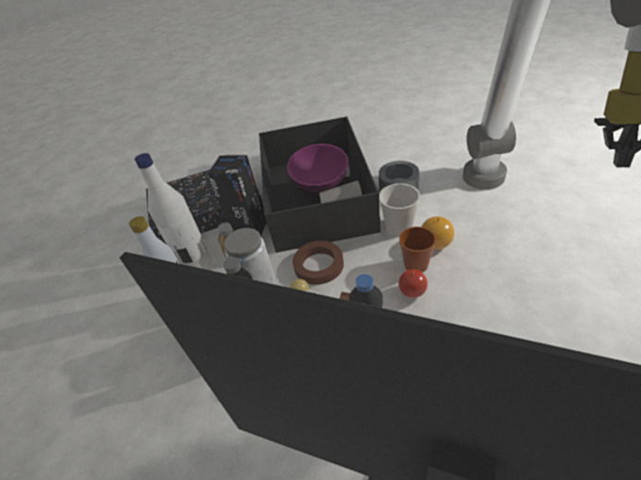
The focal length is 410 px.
Q1. How far from the camera would you say the bowl near (318, 167) is? In cm, please. Round it. Just the number.
A1. 111

Q2. Range to the cup near (399, 199)? In cm, please. Round it. Just the number.
A2. 99

Q3. Camera-wise, the spot at pixel (365, 293) or the spot at pixel (400, 169), which is closer?
A3. spot at pixel (365, 293)

Q4. How far from the camera would you say the spot at pixel (260, 268) is? In cm, please. Round it. Just the number.
A4. 84

Q5. Depth difference? the spot at pixel (15, 184) vs. the spot at pixel (630, 367). In cm, please. Round it. Just the number.
A5. 117

Q6. What distance is there between the cup near (399, 199) and the spot at pixel (301, 176)? In cm, please. Round it. Just the number.
A6. 27

Q7. Which is the closer of the two, the spot at pixel (301, 176) or the spot at pixel (336, 276)?
A7. spot at pixel (336, 276)

